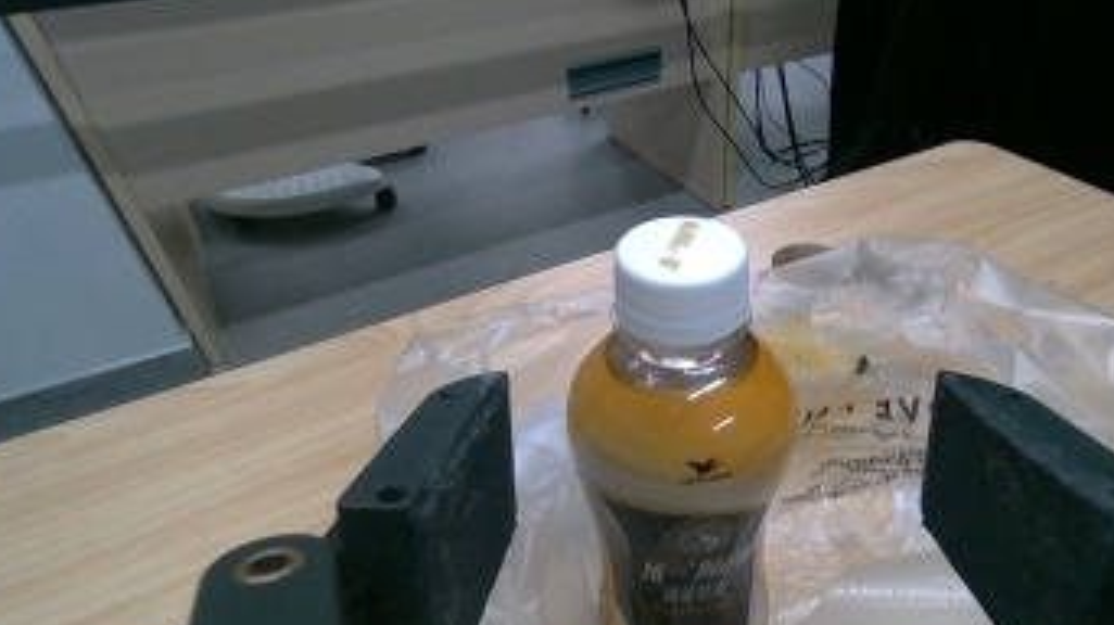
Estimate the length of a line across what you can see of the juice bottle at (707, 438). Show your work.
Real span: about 5.3 cm
Endpoints: (579, 459), (795, 424)
Span in the image = sqrt((795 - 579)^2 + (459 - 424)^2) = 219 px
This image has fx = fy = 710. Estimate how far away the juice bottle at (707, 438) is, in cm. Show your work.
Depth = focal length * real span / span in the image = 710 * 5.3 / 219 = 17.2 cm
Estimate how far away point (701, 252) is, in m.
0.154
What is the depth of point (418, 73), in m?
1.266
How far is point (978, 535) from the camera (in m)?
0.089
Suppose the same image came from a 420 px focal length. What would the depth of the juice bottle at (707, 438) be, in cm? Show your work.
Depth = focal length * real span / span in the image = 420 * 5.3 / 219 = 10.2 cm
